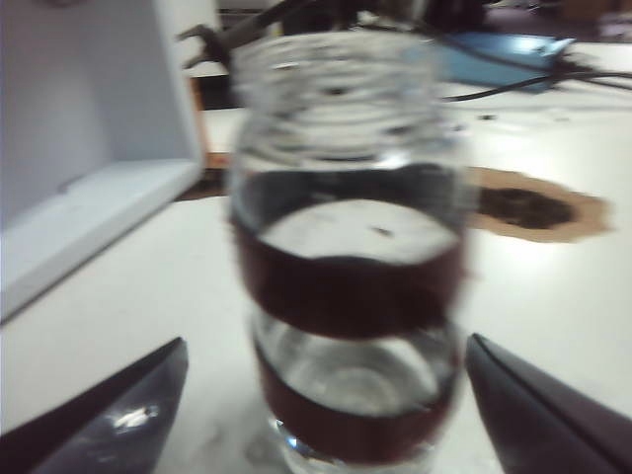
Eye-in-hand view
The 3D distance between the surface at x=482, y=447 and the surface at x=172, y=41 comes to 28.4 centimeters.
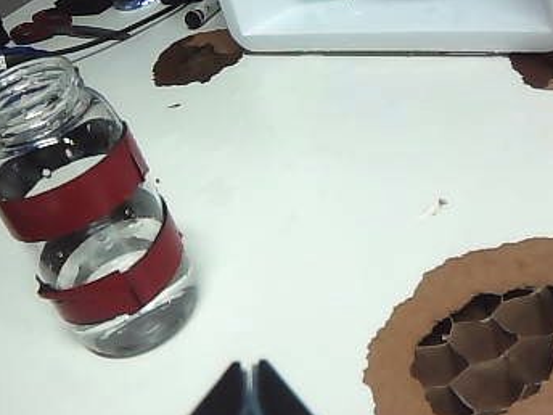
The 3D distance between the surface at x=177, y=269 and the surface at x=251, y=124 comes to 17.3 centimeters.
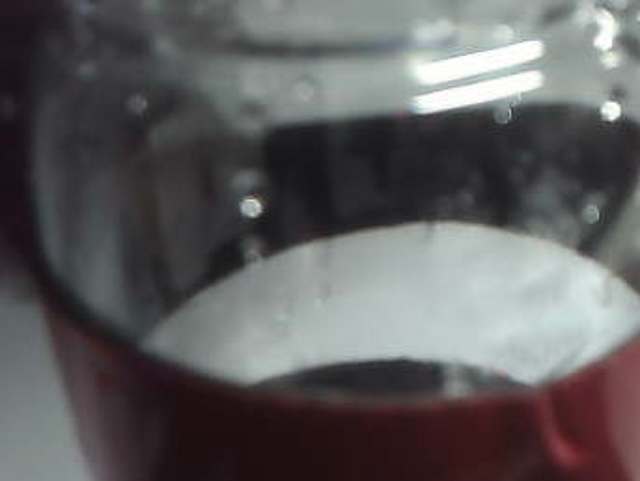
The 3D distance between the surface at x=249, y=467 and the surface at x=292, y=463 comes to 0.3 centimeters.
